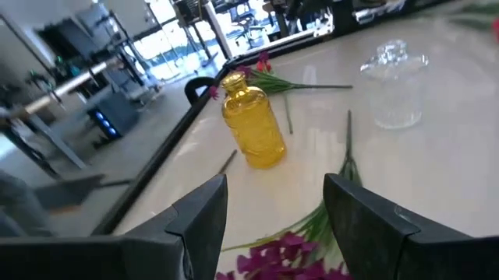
Tell me the width of the yellow vase in the real world. No need to be exact.
=> 6 cm
real length of the yellow vase? No need to be exact.
=> 14 cm
the depth at the yellow vase? No need to be exact.
=> 32 cm
